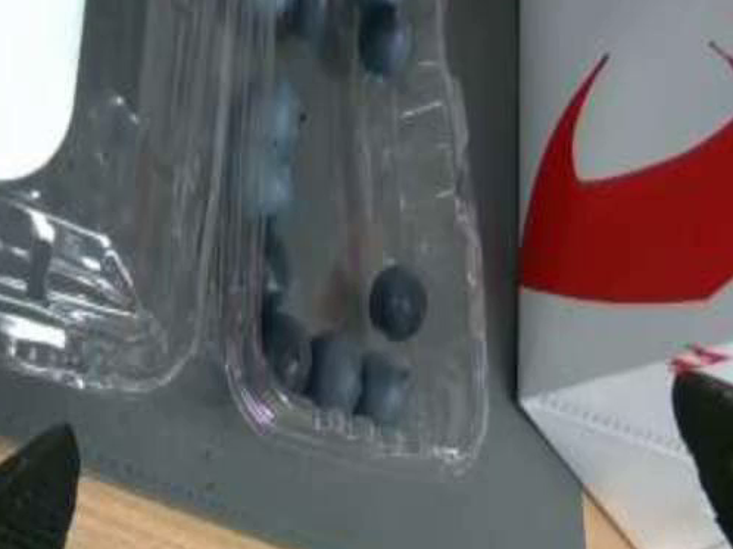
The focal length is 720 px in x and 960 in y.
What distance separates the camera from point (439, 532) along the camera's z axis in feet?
0.87

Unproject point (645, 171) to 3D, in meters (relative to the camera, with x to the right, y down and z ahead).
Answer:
(0.120, -0.032, 0.328)

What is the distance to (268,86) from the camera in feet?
0.65

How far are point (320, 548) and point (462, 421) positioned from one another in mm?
53

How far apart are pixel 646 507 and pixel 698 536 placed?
0.04m

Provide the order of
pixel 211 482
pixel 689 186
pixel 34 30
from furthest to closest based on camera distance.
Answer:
pixel 689 186 > pixel 211 482 > pixel 34 30

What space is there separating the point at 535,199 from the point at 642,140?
53 millimetres

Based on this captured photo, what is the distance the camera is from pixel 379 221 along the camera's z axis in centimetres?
25.1

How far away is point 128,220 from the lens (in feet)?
0.50

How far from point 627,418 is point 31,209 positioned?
10.37 inches

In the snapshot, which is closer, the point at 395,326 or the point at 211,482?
the point at 211,482

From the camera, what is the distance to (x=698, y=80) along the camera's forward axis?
0.33 metres

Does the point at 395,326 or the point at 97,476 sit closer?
the point at 97,476

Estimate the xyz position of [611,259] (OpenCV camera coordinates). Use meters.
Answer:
(0.105, -0.003, 0.323)

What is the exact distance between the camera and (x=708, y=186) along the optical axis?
0.31 m

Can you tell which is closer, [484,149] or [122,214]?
[122,214]

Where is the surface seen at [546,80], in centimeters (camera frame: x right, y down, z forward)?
(9.2, -7.4, 39.0)

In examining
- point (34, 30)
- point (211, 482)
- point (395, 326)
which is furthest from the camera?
point (395, 326)

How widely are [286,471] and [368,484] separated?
0.04m

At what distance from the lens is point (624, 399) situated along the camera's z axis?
314 millimetres

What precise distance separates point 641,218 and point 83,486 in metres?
0.25

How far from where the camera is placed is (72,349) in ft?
0.47

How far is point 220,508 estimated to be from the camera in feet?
0.61
